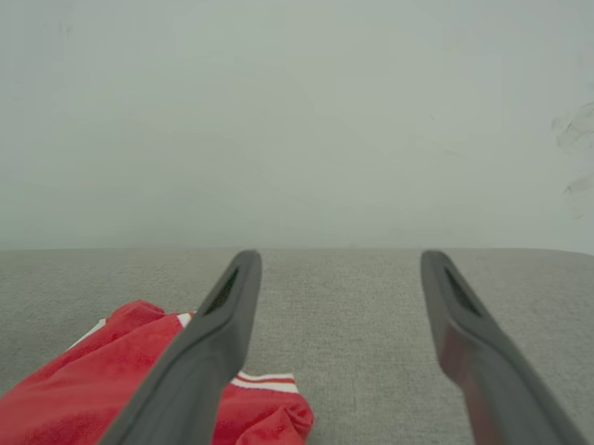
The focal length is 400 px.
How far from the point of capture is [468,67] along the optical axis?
1.743ft

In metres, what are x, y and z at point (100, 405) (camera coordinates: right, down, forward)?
(-0.091, 0.086, 0.188)

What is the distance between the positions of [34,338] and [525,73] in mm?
633

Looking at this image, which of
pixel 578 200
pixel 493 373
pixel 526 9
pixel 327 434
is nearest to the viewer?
pixel 493 373

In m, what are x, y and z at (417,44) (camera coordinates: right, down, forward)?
(0.164, -0.242, 0.531)

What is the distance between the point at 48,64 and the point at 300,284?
0.519 meters

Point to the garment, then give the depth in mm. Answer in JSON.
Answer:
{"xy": [27, 431], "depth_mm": 174}

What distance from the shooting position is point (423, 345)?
0.289 metres

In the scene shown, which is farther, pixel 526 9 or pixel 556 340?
pixel 526 9

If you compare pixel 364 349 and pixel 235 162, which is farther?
pixel 235 162

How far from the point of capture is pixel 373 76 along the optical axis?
55.4cm

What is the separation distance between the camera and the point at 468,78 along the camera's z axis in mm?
537

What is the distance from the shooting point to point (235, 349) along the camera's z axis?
0.086 metres

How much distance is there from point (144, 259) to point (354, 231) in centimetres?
32.5

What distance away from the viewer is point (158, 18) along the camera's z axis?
0.567 m

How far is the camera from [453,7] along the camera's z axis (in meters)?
0.508

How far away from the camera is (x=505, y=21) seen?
19.85 inches

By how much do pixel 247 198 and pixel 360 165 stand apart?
0.619 ft

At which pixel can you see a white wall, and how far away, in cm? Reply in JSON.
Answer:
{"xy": [337, 112], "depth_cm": 57.9}
